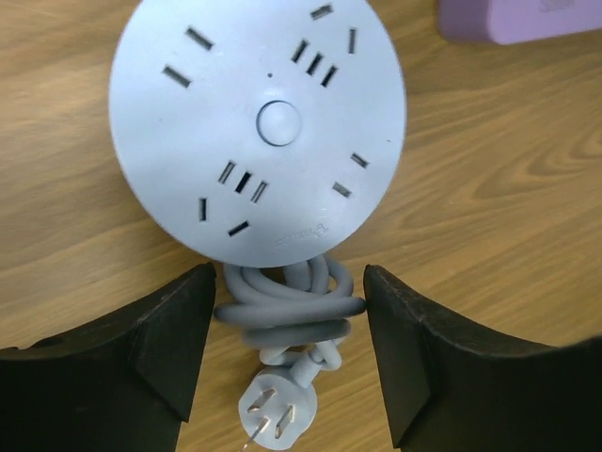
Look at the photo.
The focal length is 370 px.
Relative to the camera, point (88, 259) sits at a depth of 15 cm.
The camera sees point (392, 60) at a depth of 12 cm.
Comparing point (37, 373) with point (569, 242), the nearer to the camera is point (37, 373).
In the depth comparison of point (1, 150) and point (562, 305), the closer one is point (1, 150).
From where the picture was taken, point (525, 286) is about 23 cm away.
